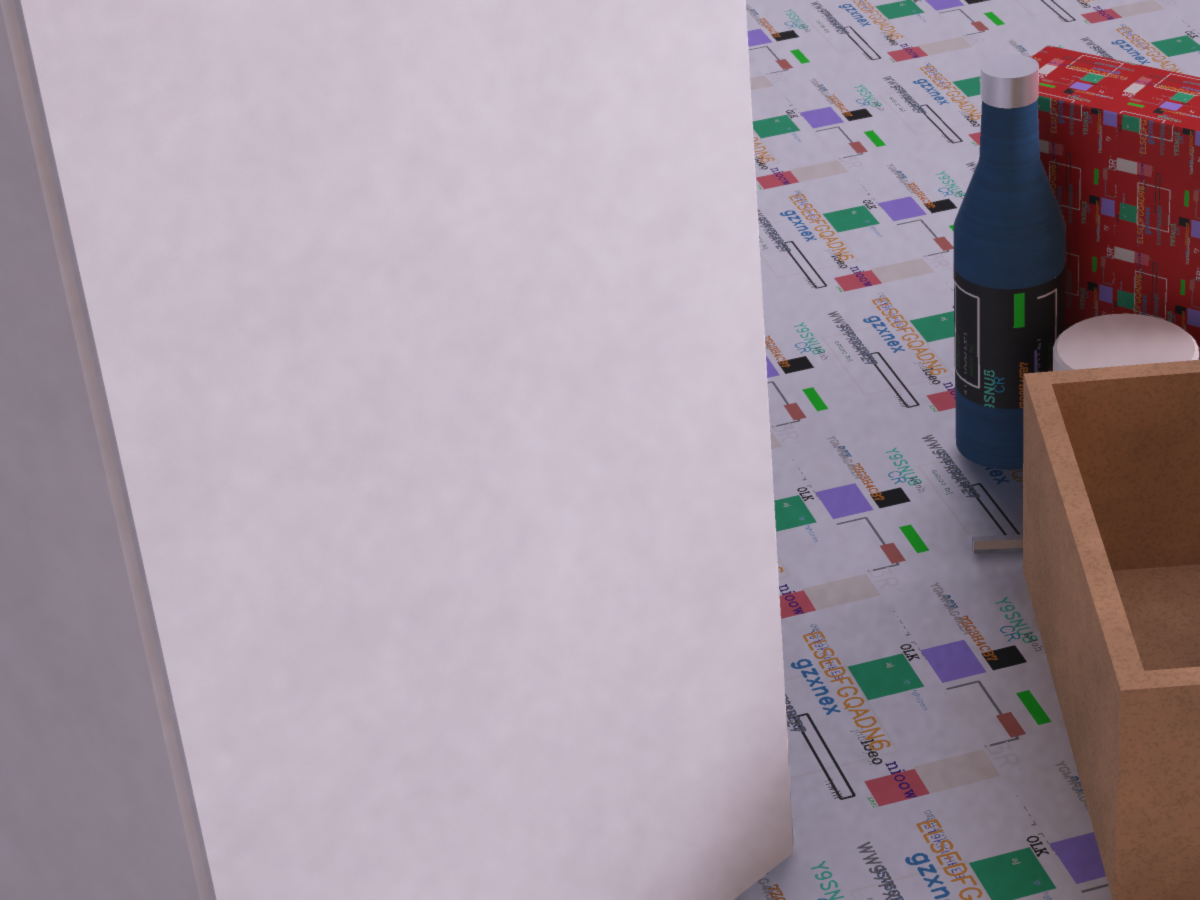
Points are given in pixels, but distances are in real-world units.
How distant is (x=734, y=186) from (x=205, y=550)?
0.27 m

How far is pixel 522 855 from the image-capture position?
1.03m

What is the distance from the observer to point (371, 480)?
2.927 feet

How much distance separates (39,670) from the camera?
0.92 meters

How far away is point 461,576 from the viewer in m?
0.94

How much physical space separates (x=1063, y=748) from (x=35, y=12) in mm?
677

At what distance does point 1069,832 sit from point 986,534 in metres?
0.24

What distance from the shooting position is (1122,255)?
1382mm

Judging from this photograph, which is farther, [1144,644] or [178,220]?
[1144,644]

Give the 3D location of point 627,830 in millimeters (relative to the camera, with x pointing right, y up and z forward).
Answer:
(12, -160, 1073)

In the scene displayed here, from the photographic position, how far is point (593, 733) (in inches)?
40.69

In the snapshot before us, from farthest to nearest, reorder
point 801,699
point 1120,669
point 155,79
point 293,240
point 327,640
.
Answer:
point 801,699, point 1120,669, point 327,640, point 293,240, point 155,79

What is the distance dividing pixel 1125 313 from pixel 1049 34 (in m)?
0.58

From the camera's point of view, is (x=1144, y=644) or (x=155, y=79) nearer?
(x=155, y=79)

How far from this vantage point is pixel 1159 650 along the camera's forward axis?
1273mm

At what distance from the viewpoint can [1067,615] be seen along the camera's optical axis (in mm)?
1198

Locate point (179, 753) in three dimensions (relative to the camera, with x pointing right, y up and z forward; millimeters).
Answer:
(-144, -104, 873)
